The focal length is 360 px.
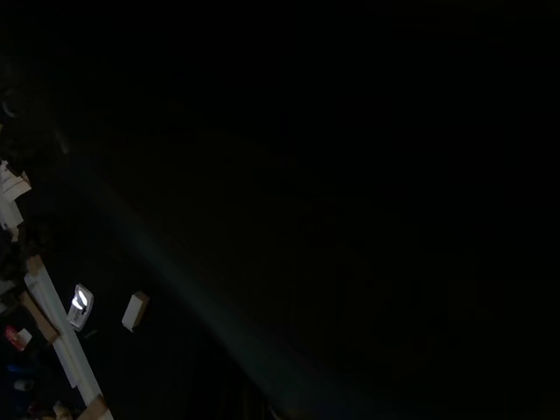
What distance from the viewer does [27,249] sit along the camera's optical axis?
818 millimetres

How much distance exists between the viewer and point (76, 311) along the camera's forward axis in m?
0.841

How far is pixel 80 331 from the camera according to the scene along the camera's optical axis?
848 mm

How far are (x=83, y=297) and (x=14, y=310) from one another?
0.235m

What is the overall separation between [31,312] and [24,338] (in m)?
0.076

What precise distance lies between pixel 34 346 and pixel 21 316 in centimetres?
8.5

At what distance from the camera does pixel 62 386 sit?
0.877 m

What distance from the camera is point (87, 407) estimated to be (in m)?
0.859

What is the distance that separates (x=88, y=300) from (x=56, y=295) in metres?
0.109

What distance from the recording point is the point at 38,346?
89.4 centimetres

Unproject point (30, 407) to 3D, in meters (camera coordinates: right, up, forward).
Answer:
(-0.622, -0.502, 0.901)

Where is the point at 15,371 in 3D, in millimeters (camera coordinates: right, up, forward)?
(-665, -413, 906)

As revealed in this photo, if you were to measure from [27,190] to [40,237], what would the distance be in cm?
13.8

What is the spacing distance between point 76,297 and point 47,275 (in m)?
0.109

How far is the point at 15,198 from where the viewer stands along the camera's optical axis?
2.851ft

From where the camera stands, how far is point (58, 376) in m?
0.880

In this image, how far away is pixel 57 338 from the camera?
2.874 feet

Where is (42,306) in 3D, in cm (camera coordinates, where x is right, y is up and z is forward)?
(-58.3, -24.2, 88.4)
